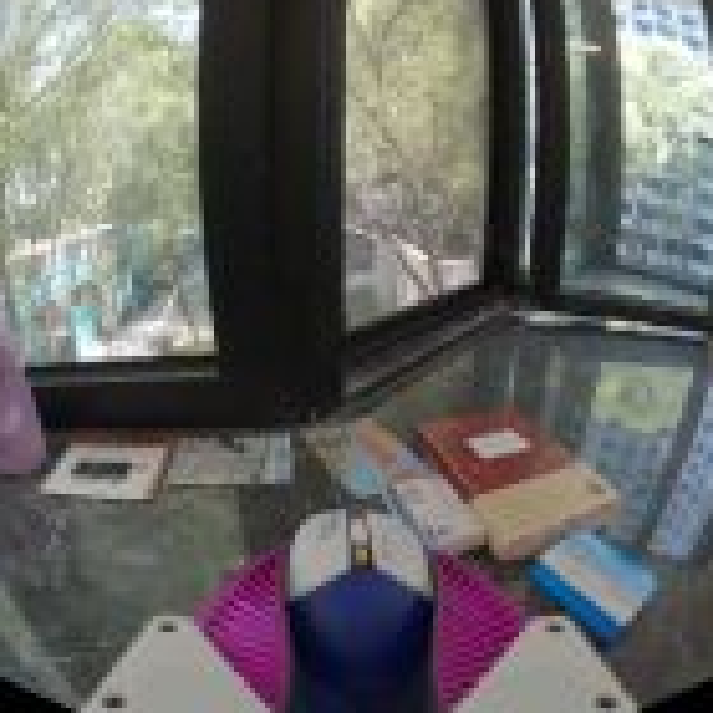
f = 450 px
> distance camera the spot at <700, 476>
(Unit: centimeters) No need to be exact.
44cm
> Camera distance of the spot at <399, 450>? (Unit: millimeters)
531mm
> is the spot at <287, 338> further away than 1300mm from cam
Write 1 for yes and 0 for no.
0
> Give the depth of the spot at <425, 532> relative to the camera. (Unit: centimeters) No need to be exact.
37cm
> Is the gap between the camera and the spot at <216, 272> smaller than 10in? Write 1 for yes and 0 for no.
0
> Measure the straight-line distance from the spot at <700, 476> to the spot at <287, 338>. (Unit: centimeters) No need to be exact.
58cm
